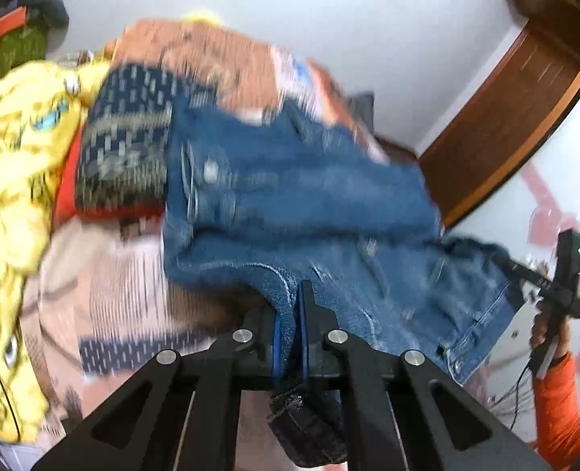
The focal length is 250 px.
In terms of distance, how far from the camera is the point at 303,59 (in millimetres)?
658

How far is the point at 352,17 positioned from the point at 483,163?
4.824ft

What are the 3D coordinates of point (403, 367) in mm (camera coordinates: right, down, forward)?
(35, 42, 64)

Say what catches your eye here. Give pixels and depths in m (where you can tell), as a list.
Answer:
- denim jacket [290,203]: 0.286 m
- bed [137,280]: 0.224 m
- yellow printed garment [12,175]
- dark patterned cloth [129,147]: 0.216 m

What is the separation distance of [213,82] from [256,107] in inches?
5.46

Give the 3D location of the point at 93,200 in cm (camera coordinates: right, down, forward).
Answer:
(-23.2, -3.9, 22.2)

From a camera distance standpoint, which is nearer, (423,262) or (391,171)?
(423,262)

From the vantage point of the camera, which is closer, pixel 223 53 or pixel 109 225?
pixel 109 225

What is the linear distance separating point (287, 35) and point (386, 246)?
1384 mm

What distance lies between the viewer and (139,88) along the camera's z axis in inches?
9.91

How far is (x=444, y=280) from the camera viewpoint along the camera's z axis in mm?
308

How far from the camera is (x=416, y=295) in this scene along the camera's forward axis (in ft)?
0.98

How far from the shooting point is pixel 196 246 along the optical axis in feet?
0.67

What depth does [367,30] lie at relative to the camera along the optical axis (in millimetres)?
1076

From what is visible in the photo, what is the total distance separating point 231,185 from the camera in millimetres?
258

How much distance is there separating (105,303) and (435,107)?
240.4 centimetres

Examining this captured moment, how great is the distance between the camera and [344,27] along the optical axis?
106.2cm

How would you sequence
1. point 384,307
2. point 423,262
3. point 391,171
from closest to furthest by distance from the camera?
1. point 384,307
2. point 423,262
3. point 391,171
